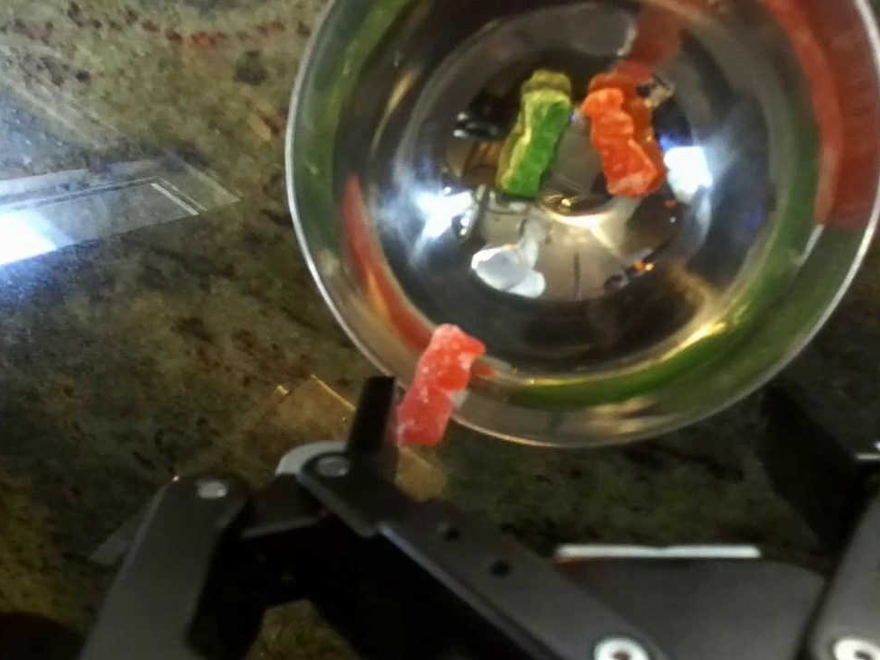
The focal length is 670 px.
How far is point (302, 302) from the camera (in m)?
0.232
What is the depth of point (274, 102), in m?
0.212
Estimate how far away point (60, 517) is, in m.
0.296
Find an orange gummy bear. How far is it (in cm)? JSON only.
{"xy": [627, 142], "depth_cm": 17.9}
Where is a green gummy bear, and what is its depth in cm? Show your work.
Pixel: (536, 137)
Opposite edges: (513, 194), (553, 89)
Apparent size = √((553 - 513)² + (194 - 89)²) = 112 px
Actual size ≈ 3.0 cm
Depth = focal length · actual size / apparent size = 670 · 3.0 / 112 = 17.9 cm
